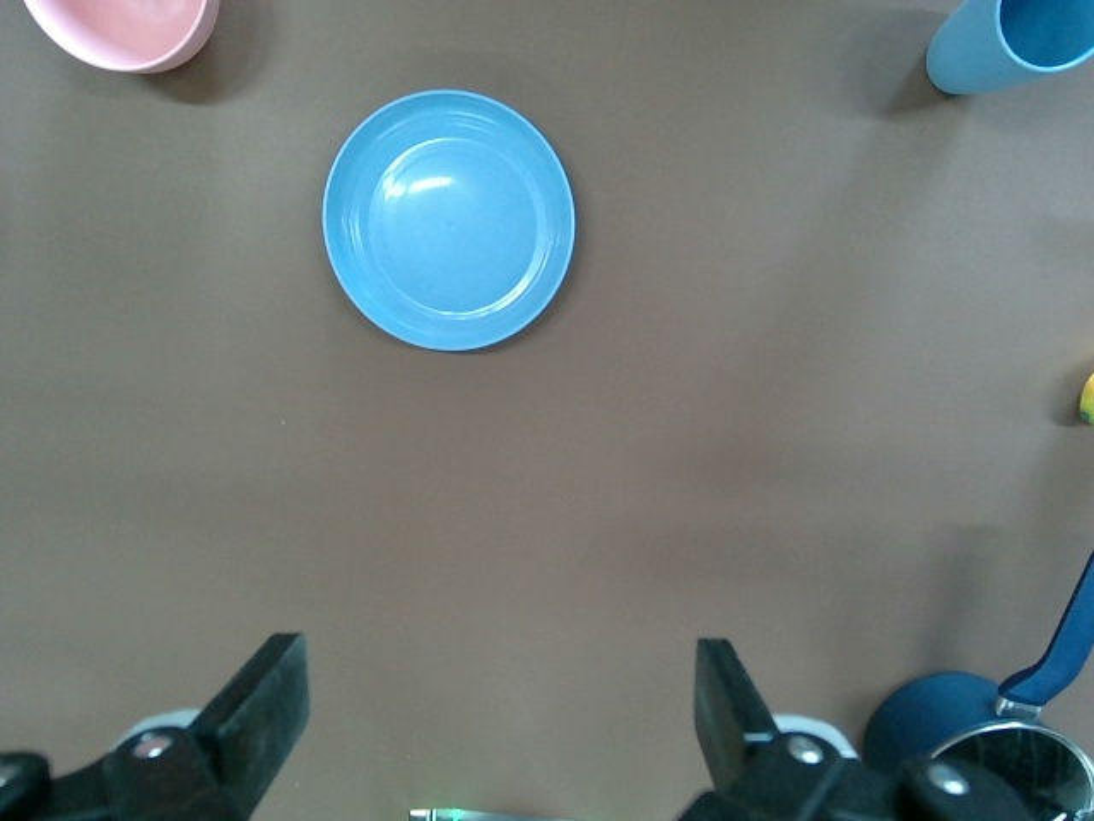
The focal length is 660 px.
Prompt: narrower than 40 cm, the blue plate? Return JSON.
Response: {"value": true}

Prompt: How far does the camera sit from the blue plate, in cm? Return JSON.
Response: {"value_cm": 53.8}

